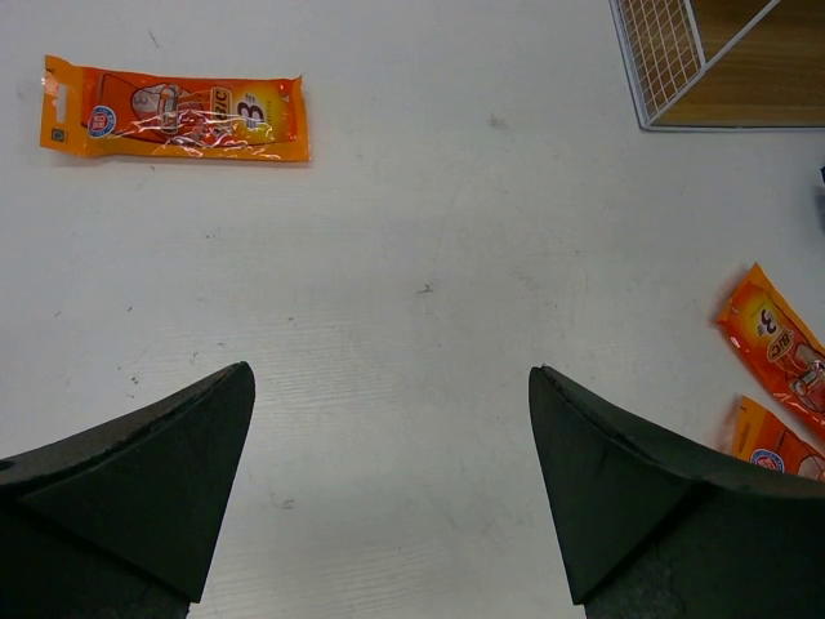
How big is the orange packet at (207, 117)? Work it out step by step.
True size ≈ 18.3 cm
Endpoints: (43, 104), (306, 126)
Size in the image = √((306 - 43)² + (126 - 104)²) = 264 px
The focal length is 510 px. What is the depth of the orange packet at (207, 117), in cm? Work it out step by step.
Depth = focal length × true size / size in the image = 510 × 18.3 / 264 = 35.4 cm
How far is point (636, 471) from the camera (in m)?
0.08
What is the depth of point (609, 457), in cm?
9.1
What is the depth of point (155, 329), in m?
0.36
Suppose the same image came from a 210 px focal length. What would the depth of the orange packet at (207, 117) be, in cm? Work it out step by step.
Depth = focal length × true size / size in the image = 210 × 18.3 / 264 = 14.6 cm
